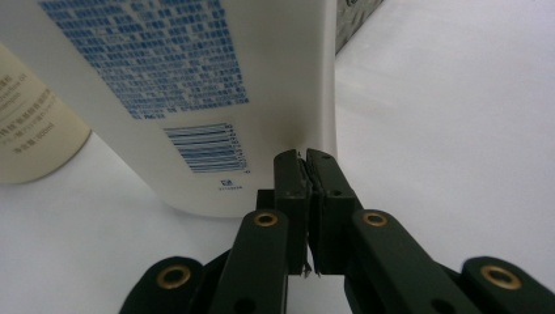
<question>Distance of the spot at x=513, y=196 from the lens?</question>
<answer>Around 5.7 in.</answer>
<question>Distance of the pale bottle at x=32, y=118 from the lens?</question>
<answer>Around 6.3 in.</answer>
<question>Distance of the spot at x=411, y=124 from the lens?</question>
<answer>Around 6.8 in.</answer>
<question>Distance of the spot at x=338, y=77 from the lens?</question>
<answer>Around 7.9 in.</answer>
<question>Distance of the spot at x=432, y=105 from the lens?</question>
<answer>Around 7.1 in.</answer>
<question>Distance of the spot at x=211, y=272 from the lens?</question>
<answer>Around 2.4 in.</answer>
